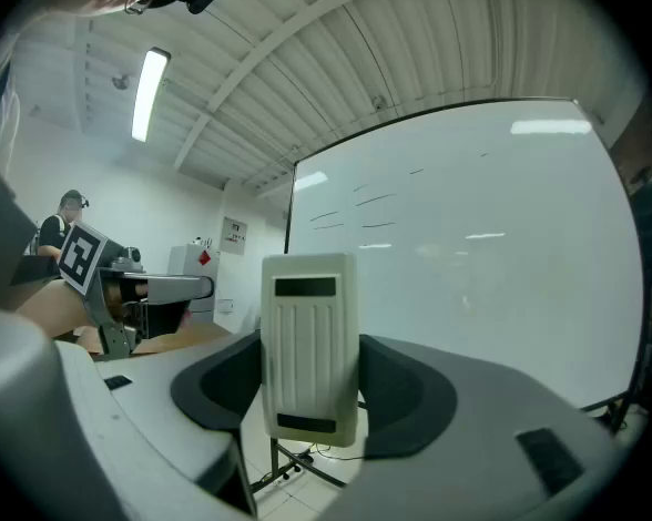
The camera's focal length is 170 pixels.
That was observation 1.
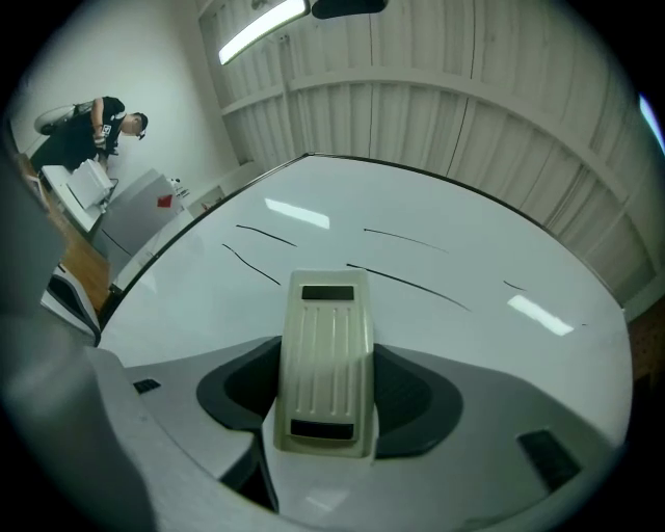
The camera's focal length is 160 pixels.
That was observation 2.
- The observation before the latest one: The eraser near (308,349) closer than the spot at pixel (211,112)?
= yes
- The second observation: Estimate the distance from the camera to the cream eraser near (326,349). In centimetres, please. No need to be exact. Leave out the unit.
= 9
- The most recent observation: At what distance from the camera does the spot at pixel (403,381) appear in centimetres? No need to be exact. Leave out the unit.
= 6
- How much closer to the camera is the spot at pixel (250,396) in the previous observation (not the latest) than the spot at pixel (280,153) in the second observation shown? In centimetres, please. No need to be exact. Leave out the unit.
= 139
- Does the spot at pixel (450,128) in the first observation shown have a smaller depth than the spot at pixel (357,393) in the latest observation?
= no
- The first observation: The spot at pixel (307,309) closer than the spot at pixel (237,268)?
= yes
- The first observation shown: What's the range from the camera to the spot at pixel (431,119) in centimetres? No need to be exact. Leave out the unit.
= 30
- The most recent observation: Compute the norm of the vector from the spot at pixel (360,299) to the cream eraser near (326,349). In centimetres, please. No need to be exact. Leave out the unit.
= 4
